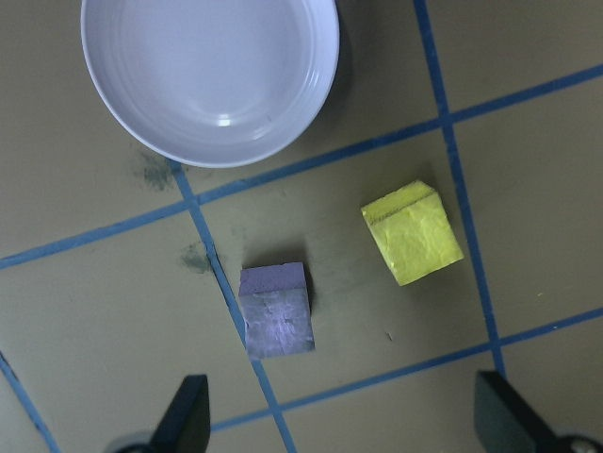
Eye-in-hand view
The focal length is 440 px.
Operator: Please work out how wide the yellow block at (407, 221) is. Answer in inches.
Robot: Something like 2.3 in.
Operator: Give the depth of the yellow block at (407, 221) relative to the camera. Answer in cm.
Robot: Depth: 35.1 cm.
